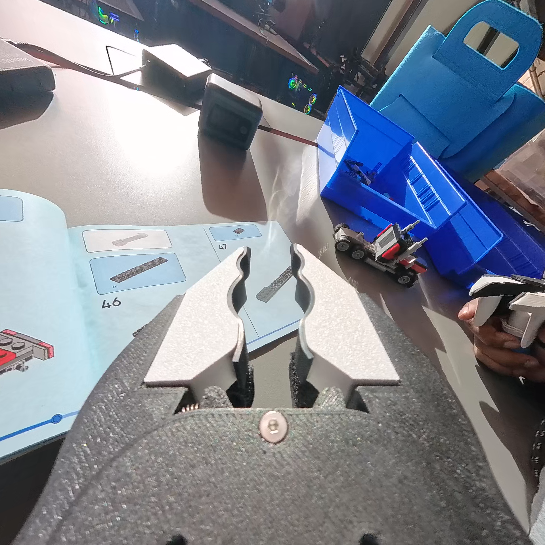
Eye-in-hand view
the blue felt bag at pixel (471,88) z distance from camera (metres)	0.480
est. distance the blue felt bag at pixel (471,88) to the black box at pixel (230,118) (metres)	0.538
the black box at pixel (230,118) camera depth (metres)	0.303
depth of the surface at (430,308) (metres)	0.327
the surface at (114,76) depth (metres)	0.294
